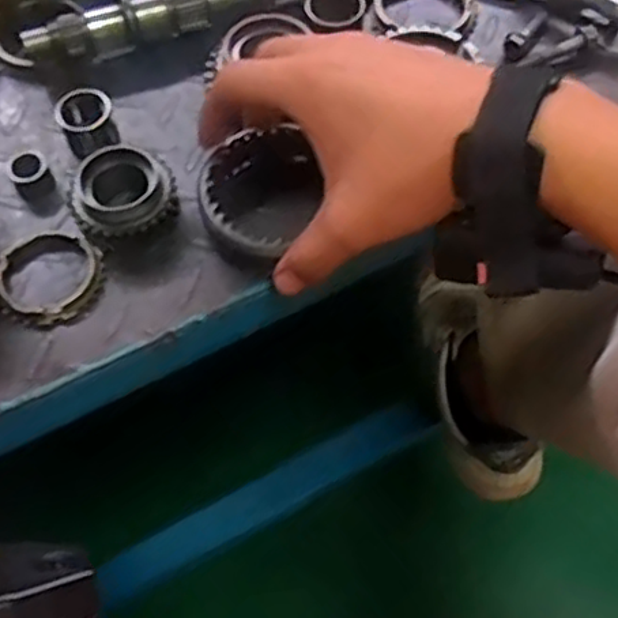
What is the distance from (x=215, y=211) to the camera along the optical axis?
410 millimetres

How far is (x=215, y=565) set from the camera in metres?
0.987

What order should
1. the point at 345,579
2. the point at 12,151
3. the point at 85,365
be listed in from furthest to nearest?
the point at 345,579
the point at 12,151
the point at 85,365

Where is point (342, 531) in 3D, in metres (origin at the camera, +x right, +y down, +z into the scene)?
(0.043, 0.287, 1.062)

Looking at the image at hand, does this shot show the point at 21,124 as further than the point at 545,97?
Yes

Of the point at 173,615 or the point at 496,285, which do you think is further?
the point at 173,615

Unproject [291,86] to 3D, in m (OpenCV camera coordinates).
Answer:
(-0.007, -0.097, 0.354)

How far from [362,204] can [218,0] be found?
0.207 m

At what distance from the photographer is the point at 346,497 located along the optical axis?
1.072 m

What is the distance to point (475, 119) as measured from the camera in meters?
0.311

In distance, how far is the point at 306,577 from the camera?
1.028 meters

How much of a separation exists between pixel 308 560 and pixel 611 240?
0.812m

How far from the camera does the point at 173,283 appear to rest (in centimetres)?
42.0

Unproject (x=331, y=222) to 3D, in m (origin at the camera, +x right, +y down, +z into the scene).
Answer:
(0.010, -0.038, 0.363)

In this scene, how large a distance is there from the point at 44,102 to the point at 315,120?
205 millimetres

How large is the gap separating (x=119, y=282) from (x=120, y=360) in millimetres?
45

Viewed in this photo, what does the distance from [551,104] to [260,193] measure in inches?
6.90

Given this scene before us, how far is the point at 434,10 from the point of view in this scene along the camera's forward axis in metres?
0.508

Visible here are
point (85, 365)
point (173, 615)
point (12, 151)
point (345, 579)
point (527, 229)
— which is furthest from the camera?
point (345, 579)

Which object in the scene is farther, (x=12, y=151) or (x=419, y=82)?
(x=12, y=151)

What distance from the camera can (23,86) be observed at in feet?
1.582

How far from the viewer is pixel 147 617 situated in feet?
3.018
